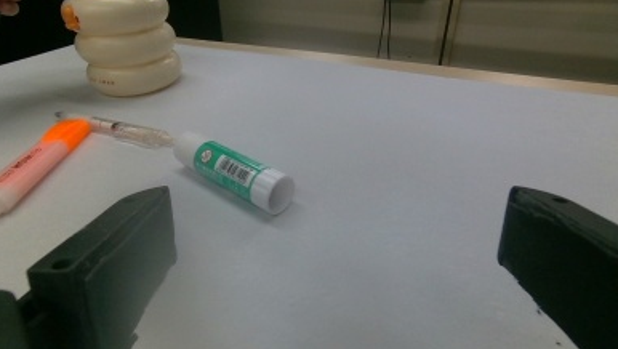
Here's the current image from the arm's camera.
distance camera to pixel (95, 322): 5.9cm.
pixel (519, 330) vs pixel (215, 12) closest: Pixel (519, 330).
pixel (501, 157) z-depth: 25.5cm.
pixel (345, 340) z distance from camera: 14.8cm.
Distance (pixel (356, 104), pixel (215, 12)): 135.8cm.
distance pixel (501, 157) to pixel (364, 28): 138.0cm.
pixel (364, 28) distance from viewpoint: 148.8cm.
